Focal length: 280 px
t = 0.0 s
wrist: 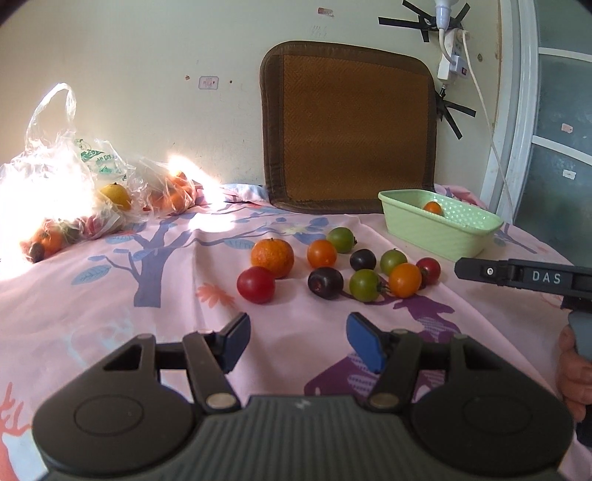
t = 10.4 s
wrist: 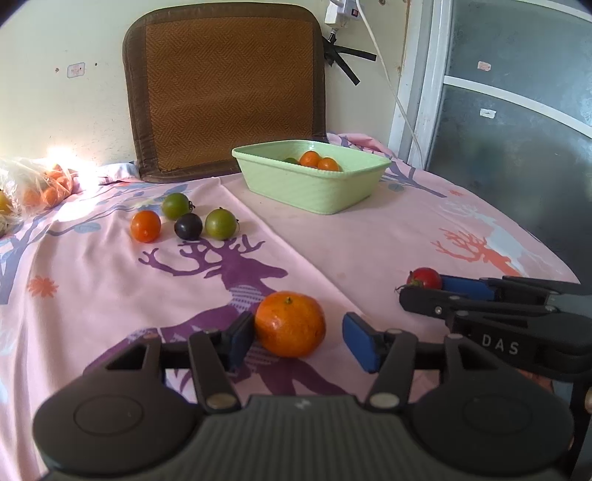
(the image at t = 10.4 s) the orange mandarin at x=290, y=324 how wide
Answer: 1.5 inches wide.
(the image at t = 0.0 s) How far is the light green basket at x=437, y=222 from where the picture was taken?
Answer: Roughly 12.1 inches from the viewpoint.
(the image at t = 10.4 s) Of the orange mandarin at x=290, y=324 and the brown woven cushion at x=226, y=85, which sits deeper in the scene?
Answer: My answer is the brown woven cushion.
